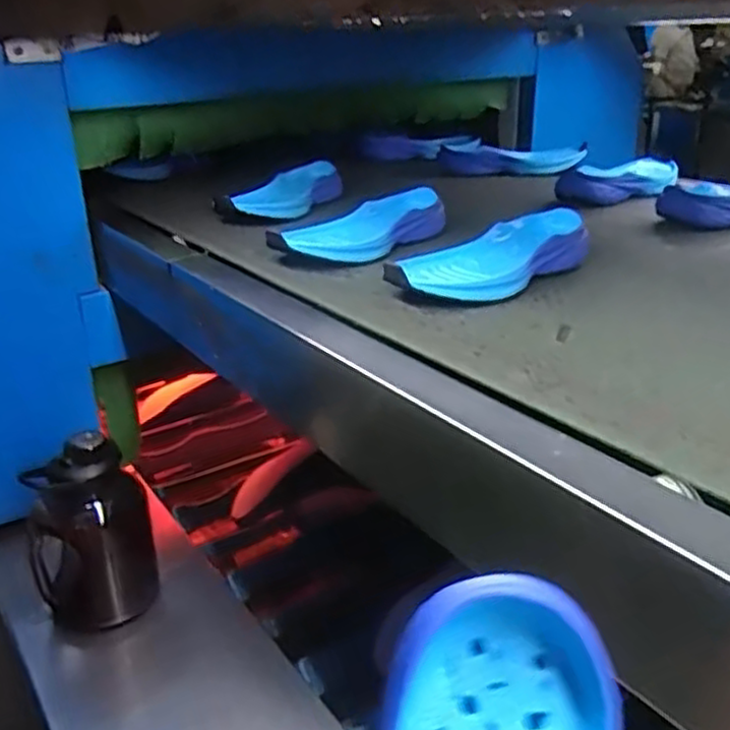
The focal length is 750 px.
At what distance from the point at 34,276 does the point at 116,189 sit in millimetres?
233

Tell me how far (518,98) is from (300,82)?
446mm

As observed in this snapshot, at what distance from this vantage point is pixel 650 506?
1.161 feet

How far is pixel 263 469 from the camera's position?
1206 mm

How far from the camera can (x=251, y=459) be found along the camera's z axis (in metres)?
1.310

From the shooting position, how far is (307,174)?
3.540 feet

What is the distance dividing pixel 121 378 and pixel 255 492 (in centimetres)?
27.5

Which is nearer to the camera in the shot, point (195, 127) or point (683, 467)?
point (683, 467)

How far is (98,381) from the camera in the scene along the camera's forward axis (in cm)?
109.0

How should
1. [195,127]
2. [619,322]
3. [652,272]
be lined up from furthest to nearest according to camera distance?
[195,127] > [652,272] > [619,322]

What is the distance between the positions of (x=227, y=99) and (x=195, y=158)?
0.147 meters

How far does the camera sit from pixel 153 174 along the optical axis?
4.170 feet

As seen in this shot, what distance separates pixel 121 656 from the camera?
873 millimetres

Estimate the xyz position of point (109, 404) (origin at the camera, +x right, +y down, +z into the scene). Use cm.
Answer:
(-38.4, 5.9, 112.1)

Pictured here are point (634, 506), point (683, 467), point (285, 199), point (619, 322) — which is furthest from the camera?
point (285, 199)

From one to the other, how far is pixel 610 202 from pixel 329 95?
0.451 metres

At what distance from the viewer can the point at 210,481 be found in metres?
1.281

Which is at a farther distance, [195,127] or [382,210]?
[195,127]

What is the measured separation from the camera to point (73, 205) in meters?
1.026

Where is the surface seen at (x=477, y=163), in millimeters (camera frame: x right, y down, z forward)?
(184, -330, 1220)

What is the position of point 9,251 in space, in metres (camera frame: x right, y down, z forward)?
(-0.500, -0.159, 1.049)

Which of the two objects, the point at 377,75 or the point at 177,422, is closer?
the point at 377,75

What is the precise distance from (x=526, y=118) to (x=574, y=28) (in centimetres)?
16.4
